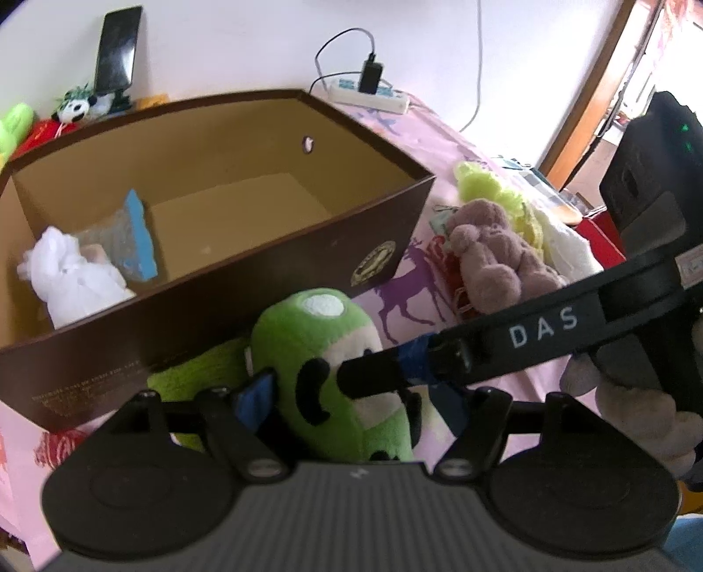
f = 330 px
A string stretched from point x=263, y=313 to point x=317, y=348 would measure 41 mm.
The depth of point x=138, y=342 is 127 mm.
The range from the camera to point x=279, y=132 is 328 mm.
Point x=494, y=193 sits 360 mm from the camera.
